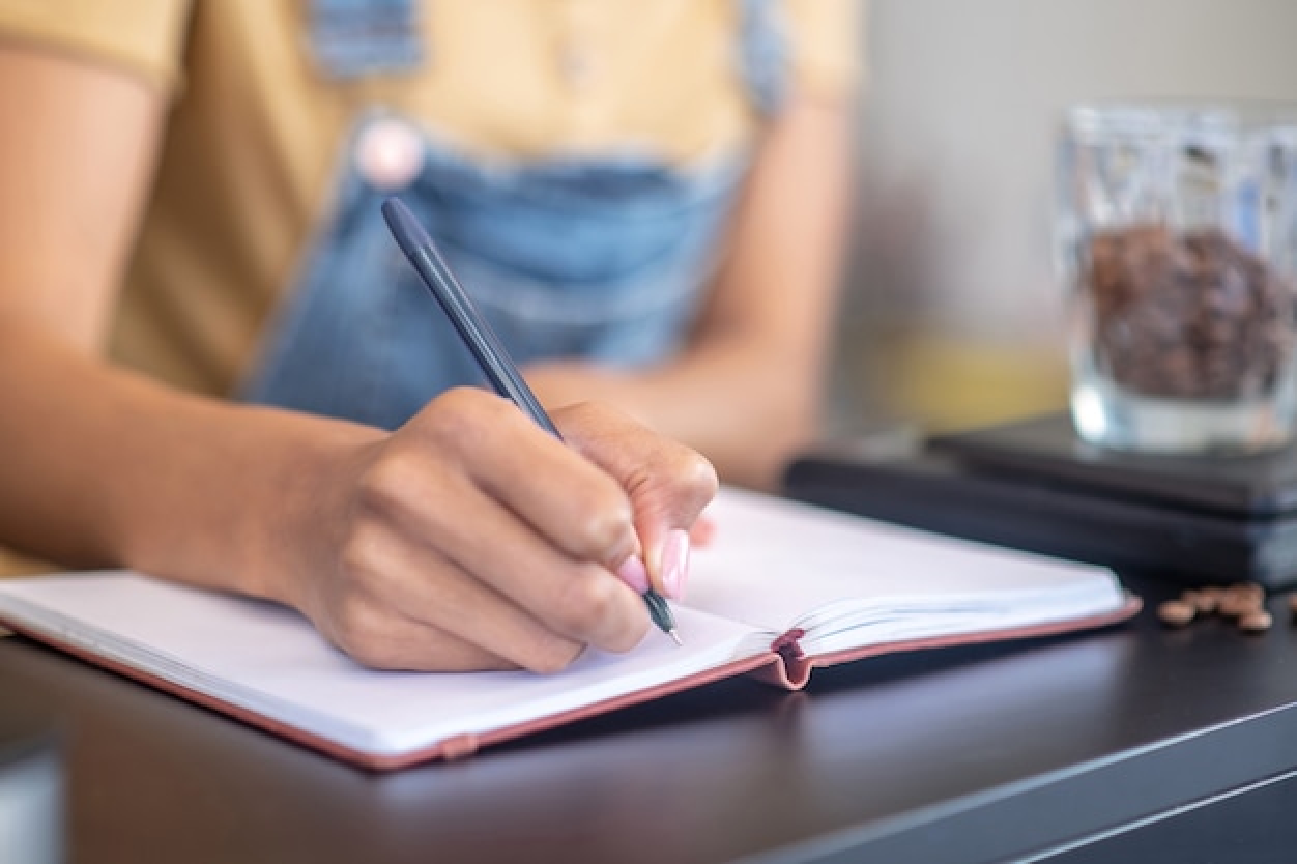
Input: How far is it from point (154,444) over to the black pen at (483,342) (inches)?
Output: 6.2 in.
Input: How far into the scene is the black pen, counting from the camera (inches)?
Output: 28.0 in.
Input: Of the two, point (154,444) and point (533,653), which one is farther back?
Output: Point (154,444).
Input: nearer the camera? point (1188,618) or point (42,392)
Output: Point (1188,618).
